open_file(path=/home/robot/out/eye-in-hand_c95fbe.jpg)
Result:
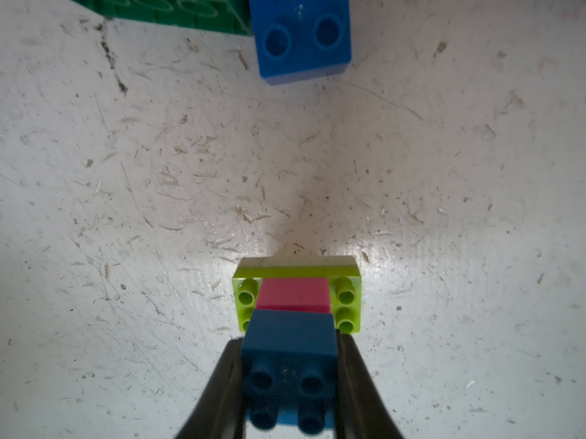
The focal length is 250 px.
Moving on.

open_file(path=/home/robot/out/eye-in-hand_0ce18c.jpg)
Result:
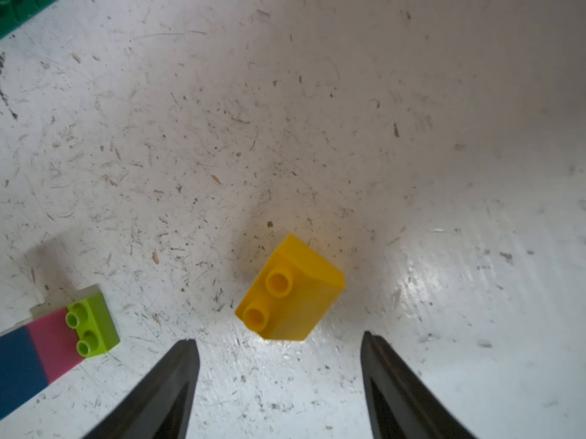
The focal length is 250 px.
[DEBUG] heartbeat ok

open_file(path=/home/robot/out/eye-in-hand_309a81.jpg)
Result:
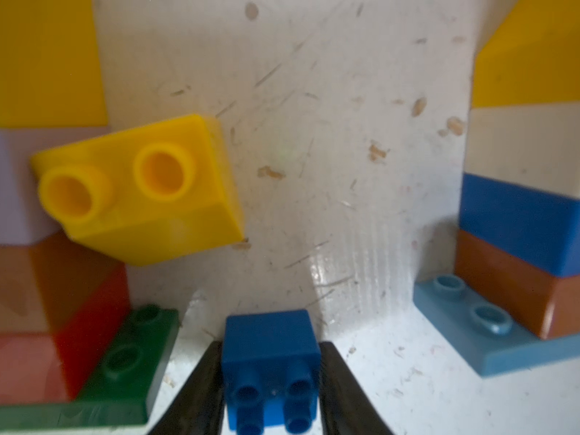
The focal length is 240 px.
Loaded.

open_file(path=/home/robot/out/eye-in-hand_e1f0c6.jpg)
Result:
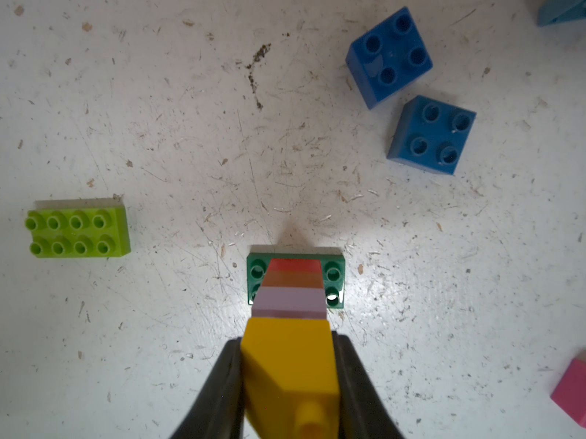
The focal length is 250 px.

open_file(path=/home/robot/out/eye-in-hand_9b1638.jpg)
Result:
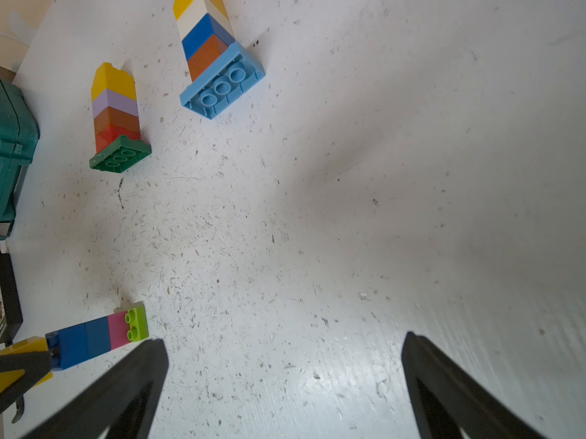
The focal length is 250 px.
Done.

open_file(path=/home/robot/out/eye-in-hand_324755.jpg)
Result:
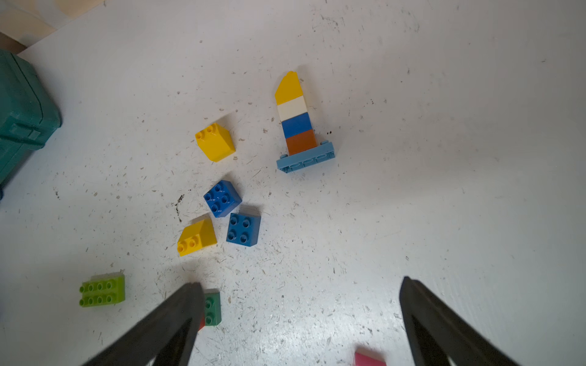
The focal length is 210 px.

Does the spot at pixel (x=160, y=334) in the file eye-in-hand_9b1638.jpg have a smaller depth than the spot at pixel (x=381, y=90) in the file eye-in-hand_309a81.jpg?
nope
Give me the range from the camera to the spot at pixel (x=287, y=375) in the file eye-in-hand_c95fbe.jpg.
2.9 inches
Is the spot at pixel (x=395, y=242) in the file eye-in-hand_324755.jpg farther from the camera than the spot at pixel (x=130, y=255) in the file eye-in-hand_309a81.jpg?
yep
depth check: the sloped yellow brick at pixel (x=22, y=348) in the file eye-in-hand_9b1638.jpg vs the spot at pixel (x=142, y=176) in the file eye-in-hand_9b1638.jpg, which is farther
the spot at pixel (x=142, y=176) in the file eye-in-hand_9b1638.jpg
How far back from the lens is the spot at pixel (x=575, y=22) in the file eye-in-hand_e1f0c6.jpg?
5.7 inches
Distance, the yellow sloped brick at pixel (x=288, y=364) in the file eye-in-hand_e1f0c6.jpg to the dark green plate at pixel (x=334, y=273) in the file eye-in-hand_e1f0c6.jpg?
3.6 inches
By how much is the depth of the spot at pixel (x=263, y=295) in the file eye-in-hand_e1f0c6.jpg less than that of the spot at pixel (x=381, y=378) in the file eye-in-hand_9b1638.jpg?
2.0 inches
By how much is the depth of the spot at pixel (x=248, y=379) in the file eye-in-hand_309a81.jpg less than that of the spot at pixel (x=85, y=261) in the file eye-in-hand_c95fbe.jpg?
2.7 inches
